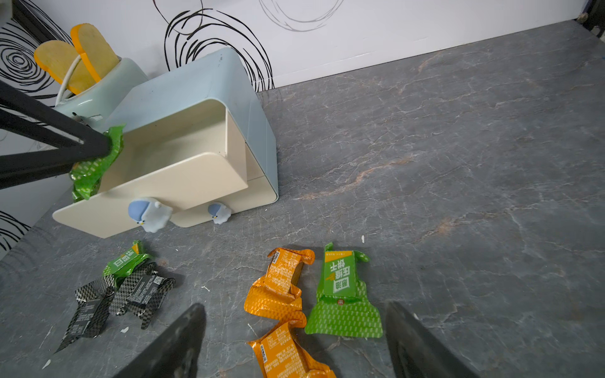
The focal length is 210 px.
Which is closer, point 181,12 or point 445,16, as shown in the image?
point 445,16

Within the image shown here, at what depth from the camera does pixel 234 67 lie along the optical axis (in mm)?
255

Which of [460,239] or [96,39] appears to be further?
[96,39]

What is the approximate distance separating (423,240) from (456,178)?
90 mm

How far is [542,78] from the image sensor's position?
30.1 cm

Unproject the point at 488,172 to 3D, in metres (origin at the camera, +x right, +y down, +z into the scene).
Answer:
(0.224, -0.017, 0.246)

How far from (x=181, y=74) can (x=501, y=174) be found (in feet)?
1.31

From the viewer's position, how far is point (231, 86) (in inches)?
9.04

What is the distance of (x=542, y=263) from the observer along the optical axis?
0.18m

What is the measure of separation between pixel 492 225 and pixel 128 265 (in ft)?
1.50

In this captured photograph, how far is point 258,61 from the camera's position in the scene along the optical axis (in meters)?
0.56

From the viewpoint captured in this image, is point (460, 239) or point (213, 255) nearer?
point (460, 239)

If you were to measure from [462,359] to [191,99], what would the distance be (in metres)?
0.32

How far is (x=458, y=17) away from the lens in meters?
0.42

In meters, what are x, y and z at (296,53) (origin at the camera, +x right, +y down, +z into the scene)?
(0.002, -0.313, 0.526)

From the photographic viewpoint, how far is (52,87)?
0.60 meters

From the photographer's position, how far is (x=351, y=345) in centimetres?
19.3
